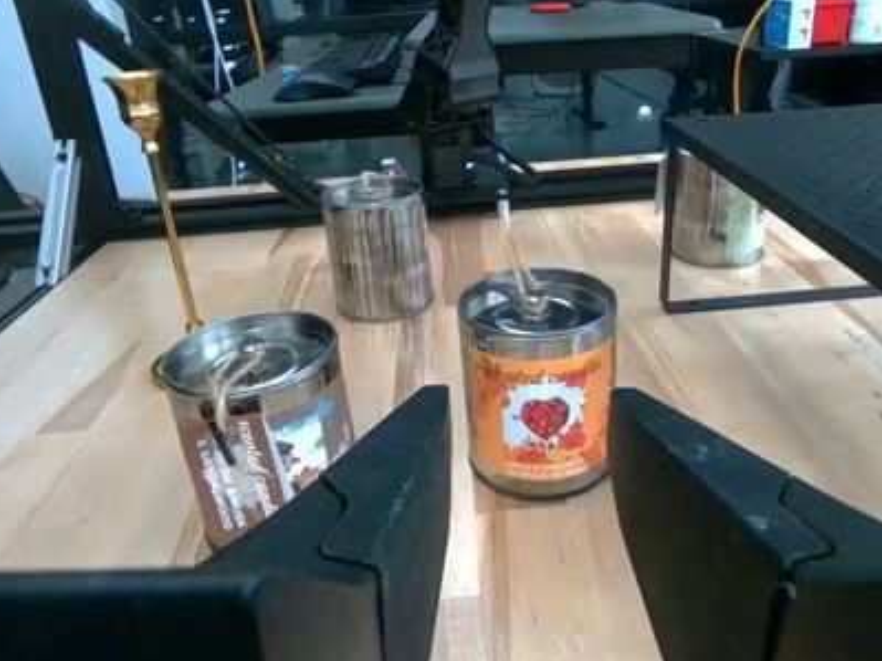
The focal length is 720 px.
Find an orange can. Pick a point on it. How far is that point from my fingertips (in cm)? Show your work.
Where the fingertips would meet: at (542, 417), depth ≈ 10.9 cm
Orange can: at (540, 343), depth ≈ 31.3 cm
Ahead = object depth - fingertip depth = 31.3 - 10.9 = 20.4 cm
Right of the fingertips ≈ 1.9 cm
Down from the fingertips ≈ 0.3 cm
Total distance = sqrt(ahead^2 + right^2 + down^2) = sqrt(20.4^2 + 1.9^2 + 0.3^2) = 20.5 cm
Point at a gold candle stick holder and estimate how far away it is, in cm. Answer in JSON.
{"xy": [138, 82], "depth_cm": 40.6}
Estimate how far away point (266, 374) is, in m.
0.30
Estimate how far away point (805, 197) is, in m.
0.31
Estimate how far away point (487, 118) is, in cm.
73.3
